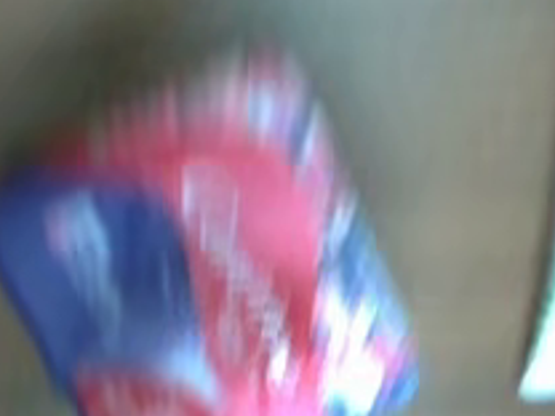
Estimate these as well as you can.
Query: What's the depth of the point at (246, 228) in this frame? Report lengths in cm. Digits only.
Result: 27.7
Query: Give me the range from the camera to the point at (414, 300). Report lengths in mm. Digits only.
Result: 350
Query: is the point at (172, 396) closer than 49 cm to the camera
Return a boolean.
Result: True
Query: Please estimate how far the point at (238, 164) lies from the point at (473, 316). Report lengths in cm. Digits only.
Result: 13.4
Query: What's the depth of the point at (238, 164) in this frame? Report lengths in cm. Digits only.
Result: 27.3
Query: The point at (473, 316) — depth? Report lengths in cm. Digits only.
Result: 35.4
